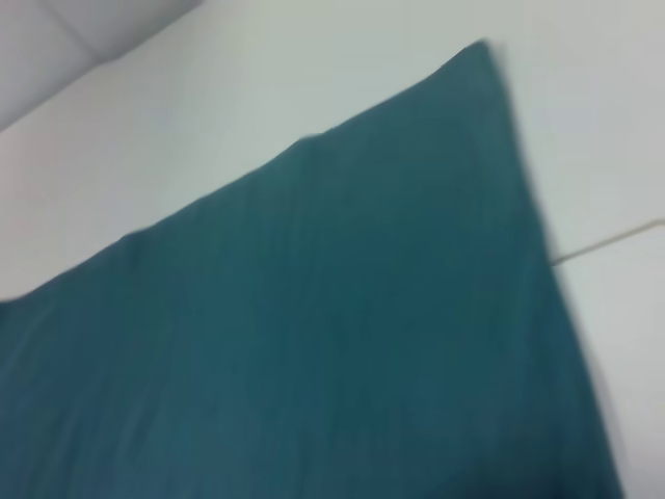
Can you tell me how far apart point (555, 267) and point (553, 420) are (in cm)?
8.3

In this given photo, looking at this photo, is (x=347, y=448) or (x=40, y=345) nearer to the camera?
(x=347, y=448)

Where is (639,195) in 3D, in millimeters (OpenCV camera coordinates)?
(155, -29, 328)

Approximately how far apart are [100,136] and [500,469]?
63.2 centimetres

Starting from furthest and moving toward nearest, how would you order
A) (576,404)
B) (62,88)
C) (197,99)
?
(62,88), (197,99), (576,404)

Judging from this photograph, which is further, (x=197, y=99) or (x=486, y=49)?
(x=197, y=99)

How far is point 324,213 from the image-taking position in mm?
454

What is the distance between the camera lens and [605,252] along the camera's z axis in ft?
1.054

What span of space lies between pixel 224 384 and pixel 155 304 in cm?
12.4

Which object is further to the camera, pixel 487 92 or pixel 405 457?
pixel 487 92

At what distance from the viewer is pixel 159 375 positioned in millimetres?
451

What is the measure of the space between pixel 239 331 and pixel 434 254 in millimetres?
147

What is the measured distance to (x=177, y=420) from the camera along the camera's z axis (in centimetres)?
41.6

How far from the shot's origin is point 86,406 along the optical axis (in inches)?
18.73

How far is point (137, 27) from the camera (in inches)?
33.17

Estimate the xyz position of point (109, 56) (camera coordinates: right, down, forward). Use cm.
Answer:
(-31.5, -26.9, 87.5)

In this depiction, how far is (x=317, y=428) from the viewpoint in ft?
1.154

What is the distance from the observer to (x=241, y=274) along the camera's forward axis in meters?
0.466

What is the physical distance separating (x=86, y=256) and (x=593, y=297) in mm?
472

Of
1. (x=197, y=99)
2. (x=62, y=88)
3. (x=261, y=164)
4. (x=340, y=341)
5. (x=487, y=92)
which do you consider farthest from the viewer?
(x=62, y=88)

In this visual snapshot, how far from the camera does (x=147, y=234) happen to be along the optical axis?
569 millimetres

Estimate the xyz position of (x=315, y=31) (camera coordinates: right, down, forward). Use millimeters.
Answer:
(-22, -214, 613)

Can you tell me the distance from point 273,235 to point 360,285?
10.3 centimetres
